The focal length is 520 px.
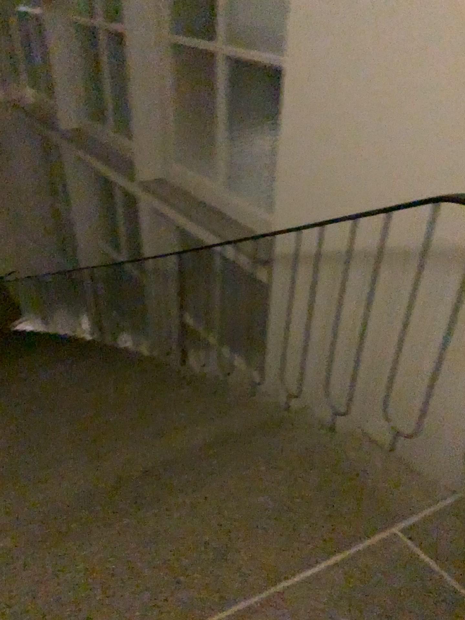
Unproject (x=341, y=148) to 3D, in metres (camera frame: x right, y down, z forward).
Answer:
(0.45, -0.63, 2.11)

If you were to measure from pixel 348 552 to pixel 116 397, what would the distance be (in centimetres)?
193

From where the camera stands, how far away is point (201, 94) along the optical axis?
3297mm

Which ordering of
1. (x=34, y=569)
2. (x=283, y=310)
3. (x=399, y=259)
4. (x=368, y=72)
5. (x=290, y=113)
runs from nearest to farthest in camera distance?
1. (x=34, y=569)
2. (x=368, y=72)
3. (x=399, y=259)
4. (x=290, y=113)
5. (x=283, y=310)

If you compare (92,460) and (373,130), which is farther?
(92,460)

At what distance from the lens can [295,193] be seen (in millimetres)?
2416

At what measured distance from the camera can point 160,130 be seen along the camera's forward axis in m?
3.76

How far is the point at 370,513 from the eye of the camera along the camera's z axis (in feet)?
5.11

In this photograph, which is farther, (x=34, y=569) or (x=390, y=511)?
(x=390, y=511)

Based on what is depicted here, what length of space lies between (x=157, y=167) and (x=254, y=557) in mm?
3012

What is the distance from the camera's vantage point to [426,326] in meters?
2.06

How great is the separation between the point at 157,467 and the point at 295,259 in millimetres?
1179

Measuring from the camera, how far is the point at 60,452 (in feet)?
7.72

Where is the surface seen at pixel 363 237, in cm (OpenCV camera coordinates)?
(56, -28, 218)

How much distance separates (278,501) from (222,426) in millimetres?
683

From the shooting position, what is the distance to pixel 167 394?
9.55ft

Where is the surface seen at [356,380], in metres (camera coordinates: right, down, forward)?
(0.59, 0.36, 2.43)

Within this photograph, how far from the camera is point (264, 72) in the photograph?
2.67m

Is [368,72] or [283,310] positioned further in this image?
[283,310]

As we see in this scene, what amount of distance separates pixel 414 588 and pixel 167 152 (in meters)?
3.23

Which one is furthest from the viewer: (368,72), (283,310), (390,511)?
(283,310)

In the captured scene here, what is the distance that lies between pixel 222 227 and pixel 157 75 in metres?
1.21

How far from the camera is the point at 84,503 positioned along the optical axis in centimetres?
175
